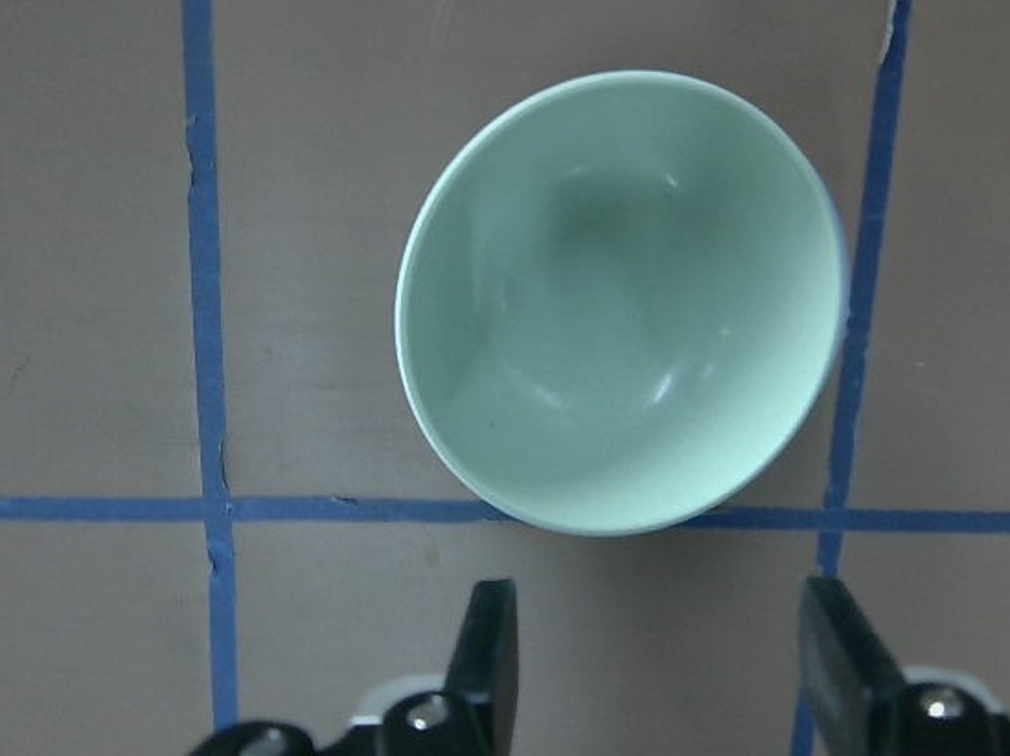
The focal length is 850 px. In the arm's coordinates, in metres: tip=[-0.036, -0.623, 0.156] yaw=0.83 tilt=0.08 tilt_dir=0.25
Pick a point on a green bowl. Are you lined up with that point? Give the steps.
Green bowl: pixel (624, 278)
Where the gripper would land: (600, 416)
Error right in the image ≈ 0.010 m
Error up in the image ≈ 0.048 m
Image right, in the arm's axes = (cos(yaw), sin(yaw)) = (cos(0.83), sin(0.83)) = (0.675, 0.738)
Image up, in the arm's axes = (-sin(yaw), cos(yaw)) = (-0.738, 0.675)
Move = error right × image right + error up × image up = 0.010 × (0.675, 0.738) + 0.048 × (-0.738, 0.675) = (-0.029, 0.040) m
Goal = tip + move = (-0.036, -0.623) + (-0.029, 0.040) = (-0.065, -0.583) m
Length of the move = √((-0.029)² + 0.040²) = 0.049 m
Lined up (within 0.02 m)? 0.049 ≥ 0.02, so no
